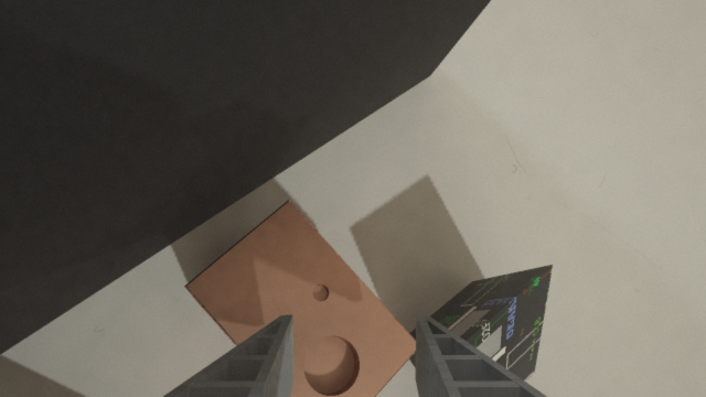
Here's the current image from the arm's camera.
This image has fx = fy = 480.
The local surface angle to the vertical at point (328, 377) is 90 degrees.
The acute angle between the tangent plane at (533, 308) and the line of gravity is 39 degrees.
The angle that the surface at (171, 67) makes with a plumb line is 0 degrees.
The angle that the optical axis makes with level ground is 69 degrees.
